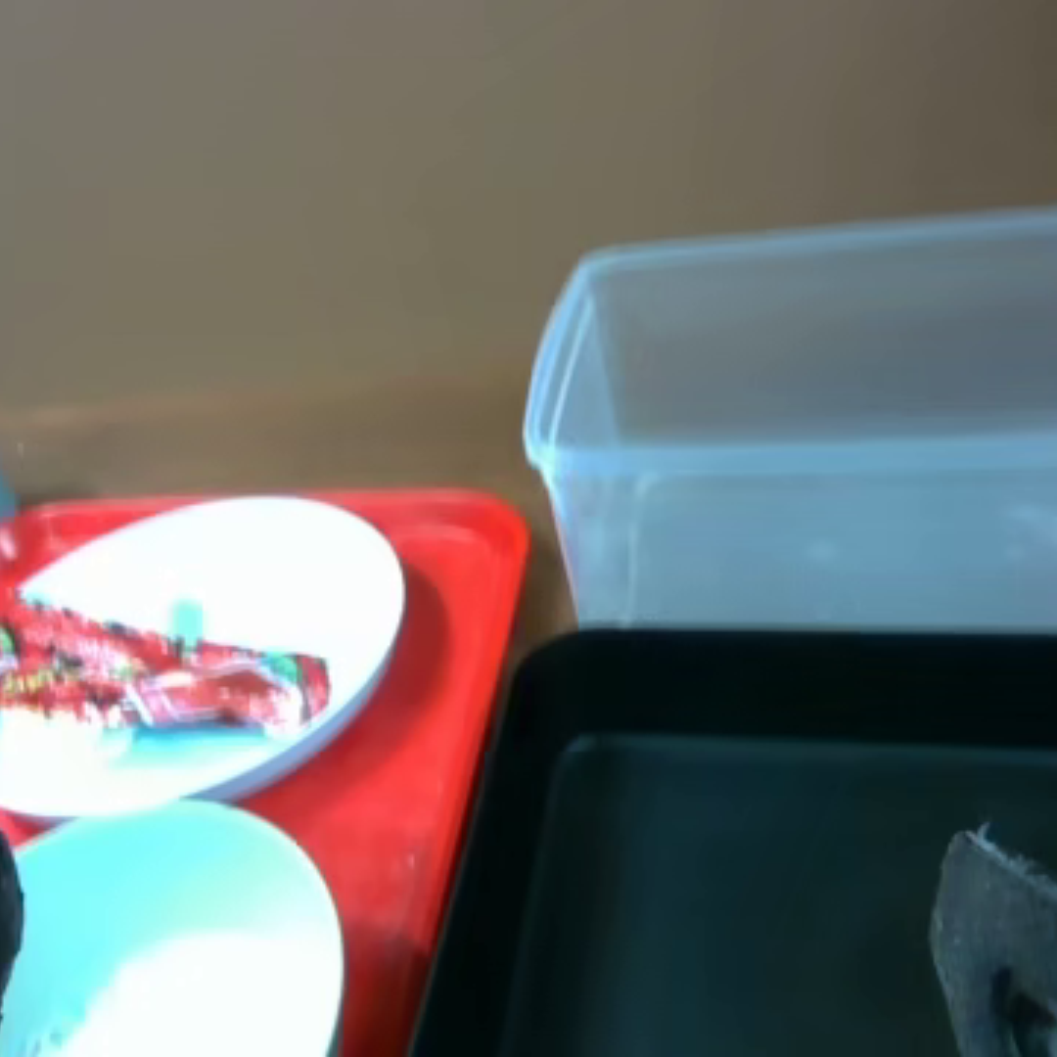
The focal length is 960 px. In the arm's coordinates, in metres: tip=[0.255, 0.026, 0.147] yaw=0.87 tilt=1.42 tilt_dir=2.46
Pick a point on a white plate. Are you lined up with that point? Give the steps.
White plate: pixel (286, 568)
Where the gripper would land if it went straight down: below the picture
Gap right in the picture ≈ -0.109 m
Gap up in the picture ≈ 0.281 m
Picture right, in the arm's axes = (cos(yaw), sin(yaw)) = (cos(0.87), sin(0.87)) = (0.645, 0.764)
Picture up, in the arm's axes = (-sin(yaw), cos(yaw)) = (-0.764, 0.645)
Move = gap right × picture right + gap up × picture up = -0.109 × (0.645, 0.764) + 0.281 × (-0.764, 0.645) = (-0.285, 0.098) m
Target = tip + move = (0.255, 0.026) + (-0.285, 0.098) = (-0.030, 0.124) m
Length of the move = √((-0.285)² + 0.098²) = 0.301 m
Lined up (within 0.02 m)? 0.301 ≥ 0.02, so no
